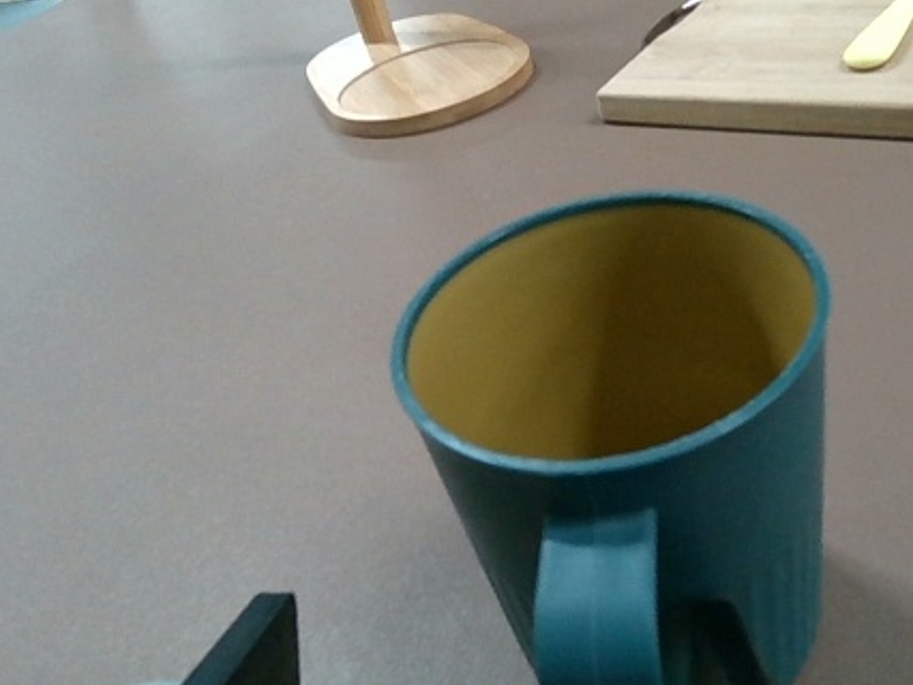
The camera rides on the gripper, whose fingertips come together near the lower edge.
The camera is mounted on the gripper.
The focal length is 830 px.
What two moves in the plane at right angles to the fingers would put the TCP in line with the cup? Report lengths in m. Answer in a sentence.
Adjust 0.026 m to the right and 0.050 m up.
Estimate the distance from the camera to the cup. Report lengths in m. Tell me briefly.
Roughly 0.209 m from the viewpoint.
